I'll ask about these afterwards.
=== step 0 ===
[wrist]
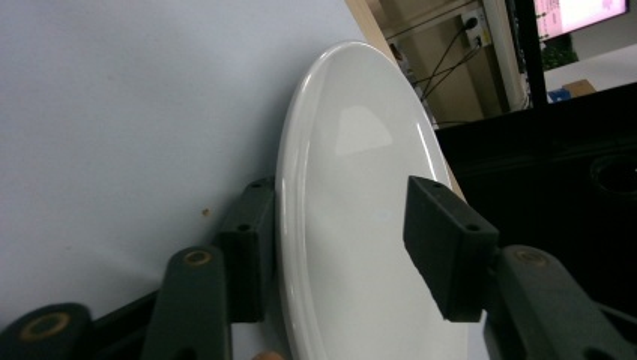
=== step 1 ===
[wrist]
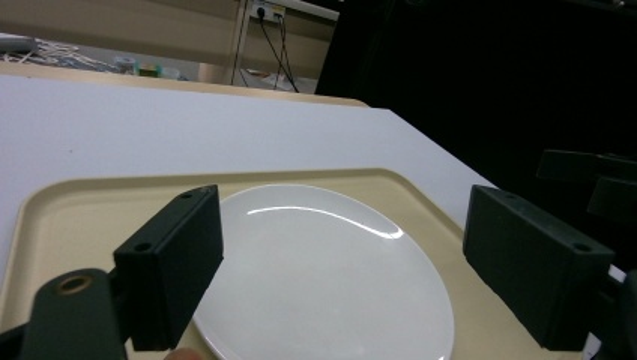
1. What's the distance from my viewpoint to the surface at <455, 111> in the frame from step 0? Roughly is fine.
1.48 m, roughly.
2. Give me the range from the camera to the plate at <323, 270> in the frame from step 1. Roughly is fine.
0.26 m, roughly.
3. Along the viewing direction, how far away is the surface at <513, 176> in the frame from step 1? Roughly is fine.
About 1.04 m.
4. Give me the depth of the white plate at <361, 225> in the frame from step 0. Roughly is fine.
It's roughly 0.16 m from the lens.
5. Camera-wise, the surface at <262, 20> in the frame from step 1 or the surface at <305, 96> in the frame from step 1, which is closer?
the surface at <305, 96> in the frame from step 1
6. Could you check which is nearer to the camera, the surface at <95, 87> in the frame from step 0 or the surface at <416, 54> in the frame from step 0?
Should be the surface at <95, 87> in the frame from step 0.
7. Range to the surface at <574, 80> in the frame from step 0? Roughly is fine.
Close to 1.78 m.
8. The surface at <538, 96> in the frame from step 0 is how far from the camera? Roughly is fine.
About 0.94 m.
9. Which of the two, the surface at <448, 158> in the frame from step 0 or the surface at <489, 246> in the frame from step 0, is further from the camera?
The surface at <448, 158> in the frame from step 0 is further.
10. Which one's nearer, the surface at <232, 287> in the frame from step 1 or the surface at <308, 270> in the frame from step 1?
It looks like the surface at <232, 287> in the frame from step 1 is nearer.
